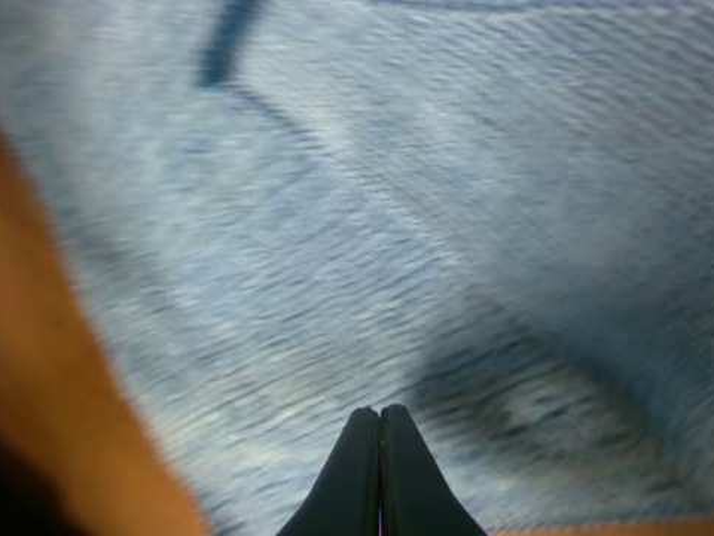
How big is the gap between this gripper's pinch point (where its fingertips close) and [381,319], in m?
0.03

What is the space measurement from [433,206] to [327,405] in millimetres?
61

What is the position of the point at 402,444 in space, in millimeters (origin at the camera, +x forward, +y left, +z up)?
(76, -7, -28)

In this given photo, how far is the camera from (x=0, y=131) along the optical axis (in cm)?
18.1

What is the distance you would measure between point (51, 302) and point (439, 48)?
0.17 m

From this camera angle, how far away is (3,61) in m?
0.17

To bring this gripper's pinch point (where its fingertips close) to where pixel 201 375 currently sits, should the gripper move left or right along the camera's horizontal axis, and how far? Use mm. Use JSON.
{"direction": "left", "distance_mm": 51}

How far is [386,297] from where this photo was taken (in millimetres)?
117

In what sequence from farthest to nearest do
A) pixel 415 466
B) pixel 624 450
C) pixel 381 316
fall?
1. pixel 381 316
2. pixel 624 450
3. pixel 415 466

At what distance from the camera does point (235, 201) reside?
13.4cm

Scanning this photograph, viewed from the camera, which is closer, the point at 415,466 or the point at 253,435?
the point at 415,466

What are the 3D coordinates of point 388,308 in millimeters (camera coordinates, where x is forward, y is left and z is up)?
(117, -8, -10)

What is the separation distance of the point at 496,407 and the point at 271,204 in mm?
75

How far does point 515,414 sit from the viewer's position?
0.349ft

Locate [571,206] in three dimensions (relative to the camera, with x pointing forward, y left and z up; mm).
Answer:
(94, -43, 12)

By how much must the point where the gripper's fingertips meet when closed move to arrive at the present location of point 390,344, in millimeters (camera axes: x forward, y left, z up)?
(24, -5, 16)

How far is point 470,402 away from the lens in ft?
0.36

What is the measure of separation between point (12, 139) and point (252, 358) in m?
0.13

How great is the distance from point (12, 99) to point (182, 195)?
3.43 inches

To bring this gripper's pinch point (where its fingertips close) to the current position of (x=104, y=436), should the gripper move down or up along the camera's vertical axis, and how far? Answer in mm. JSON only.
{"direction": "down", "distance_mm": 28}

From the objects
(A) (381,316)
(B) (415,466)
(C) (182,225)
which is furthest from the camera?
(C) (182,225)

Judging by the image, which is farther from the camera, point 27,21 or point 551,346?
point 27,21

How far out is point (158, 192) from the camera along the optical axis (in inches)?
5.79

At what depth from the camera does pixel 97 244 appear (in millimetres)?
165

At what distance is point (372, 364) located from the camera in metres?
0.12

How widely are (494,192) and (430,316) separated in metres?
0.03

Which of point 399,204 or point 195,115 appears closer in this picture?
point 399,204
